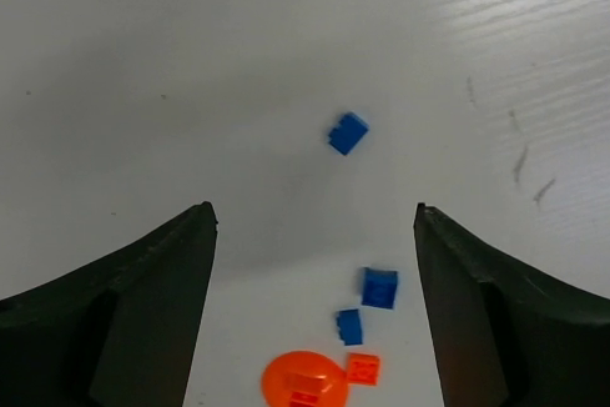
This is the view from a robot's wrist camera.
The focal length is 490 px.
### Cropping away the lower part of the picture bit by bit, which of the tiny blue lego seen at (351, 129) or the small blue lego seen at (348, 320) is the last to remain?
the tiny blue lego

### In standard image coordinates, where y grows downward, which of the small blue lego seen at (348, 320) or the tiny blue lego seen at (351, 129) has the smaller y value?
the tiny blue lego

